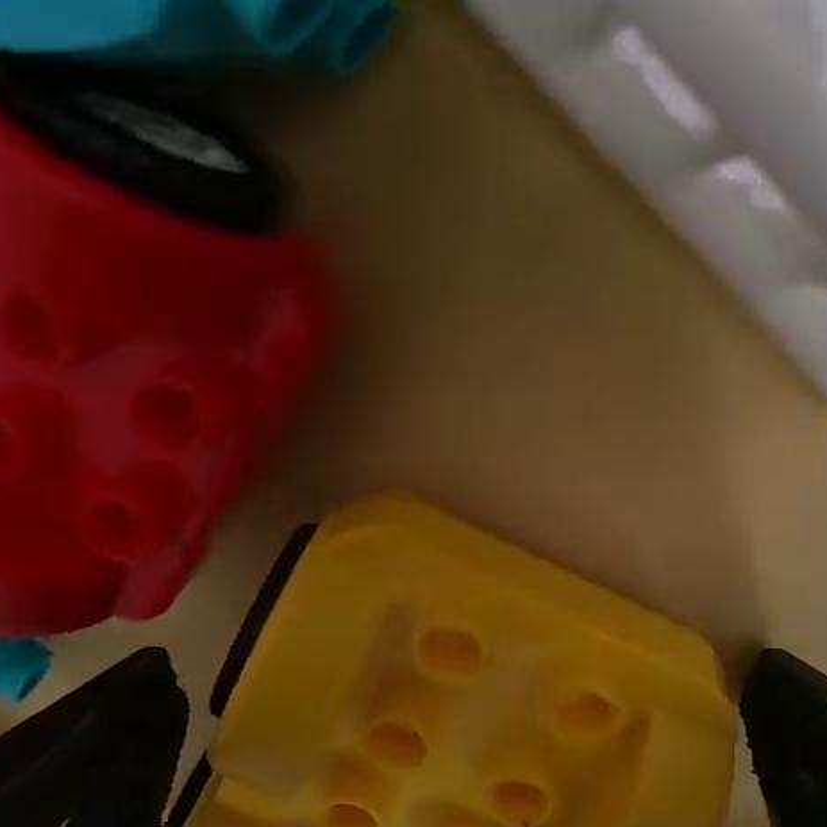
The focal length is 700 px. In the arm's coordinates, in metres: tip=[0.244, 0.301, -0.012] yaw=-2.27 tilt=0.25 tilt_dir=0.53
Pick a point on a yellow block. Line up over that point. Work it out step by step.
Yellow block: at (458, 652)
Where the gripper would land: (458, 688)
Error right in the image: about 0.001 m
Error up in the image: about 0.013 m
Image right, in the arm's axes = (cos(yaw), sin(yaw)) = (cos(-2.27), sin(-2.27)) = (-0.644, -0.765)
Image up, in the arm's axes = (-sin(yaw), cos(yaw)) = (0.765, -0.644)
Move = error right * image right + error up * image up = 0.001 * (-0.644, -0.765) + 0.013 * (0.765, -0.644) = (0.009, -0.009) m
Goal = tip + move = (0.244, 0.301) + (0.009, -0.009) = (0.253, 0.292) m
Distance to move = sqrt(0.009^2 + (-0.009)^2) = 0.013 m
Lined up to begin with (within 0.02 m)? 0.013 < 0.02, so yes
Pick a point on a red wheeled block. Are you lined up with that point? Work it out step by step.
Red wheeled block: at (49, 395)
Where the gripper would land: (458, 688)
Error right in the image: about -0.046 m
Error up in the image: about 0.042 m
Image right, in the arm's axes = (cos(yaw), sin(yaw)) = (cos(-2.27), sin(-2.27)) = (-0.644, -0.765)
Image up, in the arm's axes = (-sin(yaw), cos(yaw)) = (0.765, -0.644)
Move = error right * image right + error up * image up = -0.046 * (-0.644, -0.765) + 0.042 * (0.765, -0.644) = (0.062, 0.008) m
Goal = tip + move = (0.244, 0.301) + (0.062, 0.008) = (0.306, 0.309) m
Distance to move = sqrt(0.062^2 + 0.008^2) = 0.063 m
Lined up (within 0.02 m)? 0.063 >= 0.02, so no
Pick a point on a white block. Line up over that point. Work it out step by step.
White block: at (681, 134)
Where the gripper would land: (458, 688)
Error right in the image: about 0.022 m
Error up in the image: about 0.070 m
Image right, in the arm's axes = (cos(yaw), sin(yaw)) = (cos(-2.27), sin(-2.27)) = (-0.644, -0.765)
Image up, in the arm's axes = (-sin(yaw), cos(yaw)) = (0.765, -0.644)
Move = error right * image right + error up * image up = 0.022 * (-0.644, -0.765) + 0.070 * (0.765, -0.644) = (0.039, -0.062) m
Goal = tip + move = (0.244, 0.301) + (0.039, -0.062) = (0.283, 0.239) m
Distance to move = sqrt(0.039^2 + (-0.062)^2) = 0.073 m
Lined up to begin with (within 0.02 m)? 0.073 >= 0.02, so no
